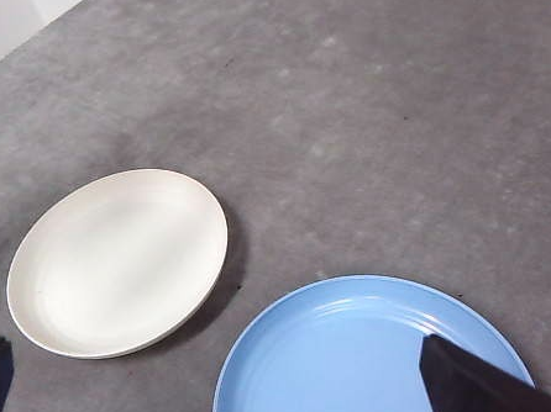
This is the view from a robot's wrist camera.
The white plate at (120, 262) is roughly 0.195 meters across.
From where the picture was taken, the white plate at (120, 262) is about 0.499 meters away.
